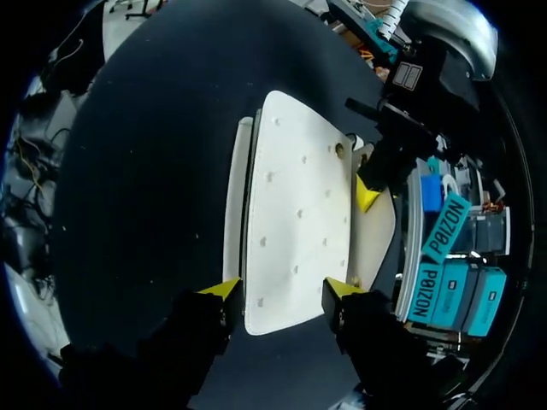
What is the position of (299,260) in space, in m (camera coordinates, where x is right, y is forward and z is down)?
(0.014, 0.147, 0.041)

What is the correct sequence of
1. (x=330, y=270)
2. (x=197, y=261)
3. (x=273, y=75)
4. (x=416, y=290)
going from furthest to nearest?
(x=416, y=290)
(x=273, y=75)
(x=330, y=270)
(x=197, y=261)

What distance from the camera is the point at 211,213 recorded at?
0.511ft

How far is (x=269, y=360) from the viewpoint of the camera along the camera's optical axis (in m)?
0.185

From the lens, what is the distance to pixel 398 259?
45.2cm

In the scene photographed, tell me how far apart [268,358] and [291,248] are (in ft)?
0.578

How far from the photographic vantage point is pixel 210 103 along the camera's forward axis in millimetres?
152

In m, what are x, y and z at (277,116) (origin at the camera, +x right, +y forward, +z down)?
(-0.005, 0.131, -0.076)

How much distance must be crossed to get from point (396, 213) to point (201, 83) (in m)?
0.240

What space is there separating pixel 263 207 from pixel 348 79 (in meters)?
0.395

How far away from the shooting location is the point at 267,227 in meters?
0.127

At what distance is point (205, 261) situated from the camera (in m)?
0.151

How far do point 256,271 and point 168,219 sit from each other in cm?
8.7

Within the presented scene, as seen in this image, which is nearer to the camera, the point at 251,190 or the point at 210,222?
the point at 251,190

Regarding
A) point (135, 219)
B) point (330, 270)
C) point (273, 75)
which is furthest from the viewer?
point (273, 75)

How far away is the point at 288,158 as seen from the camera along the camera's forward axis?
0.139 m

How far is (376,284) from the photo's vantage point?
0.356 meters

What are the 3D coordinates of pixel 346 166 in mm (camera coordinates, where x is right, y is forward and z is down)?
(72, 191, -51)

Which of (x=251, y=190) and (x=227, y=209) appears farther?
(x=227, y=209)

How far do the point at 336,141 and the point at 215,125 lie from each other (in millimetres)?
127

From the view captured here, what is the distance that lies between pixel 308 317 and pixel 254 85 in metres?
0.265

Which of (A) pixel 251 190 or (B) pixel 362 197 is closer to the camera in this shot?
(A) pixel 251 190

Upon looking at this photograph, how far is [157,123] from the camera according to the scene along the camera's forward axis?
122 mm
